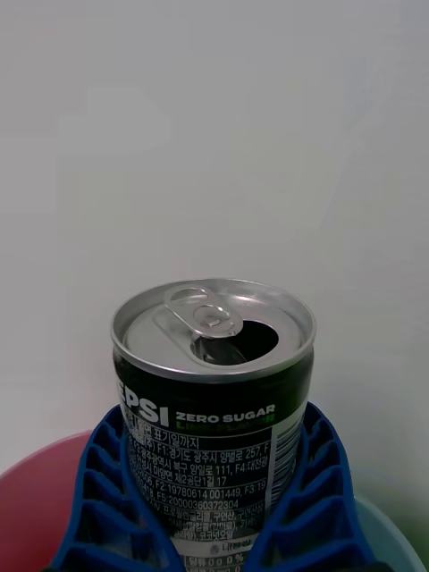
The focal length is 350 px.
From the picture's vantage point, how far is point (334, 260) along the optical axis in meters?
0.219

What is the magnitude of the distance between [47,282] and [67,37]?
19.0cm

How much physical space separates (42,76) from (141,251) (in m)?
0.135

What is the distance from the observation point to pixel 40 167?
26.7 cm

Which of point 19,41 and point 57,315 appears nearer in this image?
point 19,41

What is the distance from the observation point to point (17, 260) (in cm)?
32.3

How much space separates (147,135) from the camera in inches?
8.73

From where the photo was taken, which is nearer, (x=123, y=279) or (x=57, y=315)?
(x=123, y=279)

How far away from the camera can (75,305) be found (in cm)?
30.9

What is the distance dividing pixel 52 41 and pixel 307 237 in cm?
20.5

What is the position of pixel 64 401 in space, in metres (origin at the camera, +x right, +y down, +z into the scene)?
(-0.158, 0.122, 0.378)

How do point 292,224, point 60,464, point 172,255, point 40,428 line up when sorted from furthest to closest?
1. point 40,428
2. point 60,464
3. point 172,255
4. point 292,224

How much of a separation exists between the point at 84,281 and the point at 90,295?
13 millimetres

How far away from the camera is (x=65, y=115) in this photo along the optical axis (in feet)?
0.783

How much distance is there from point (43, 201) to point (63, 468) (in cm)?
24.2

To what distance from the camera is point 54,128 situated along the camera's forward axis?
247 millimetres

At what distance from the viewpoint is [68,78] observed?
22.7cm

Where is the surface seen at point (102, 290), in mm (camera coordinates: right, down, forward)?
(-88, 1, 286)

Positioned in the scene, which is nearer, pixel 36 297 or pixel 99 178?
pixel 99 178

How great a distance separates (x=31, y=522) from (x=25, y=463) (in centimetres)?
5.0

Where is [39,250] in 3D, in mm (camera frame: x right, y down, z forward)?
(-149, -33, 304)

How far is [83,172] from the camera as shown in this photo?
0.819 ft

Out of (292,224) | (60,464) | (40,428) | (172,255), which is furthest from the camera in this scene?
(40,428)
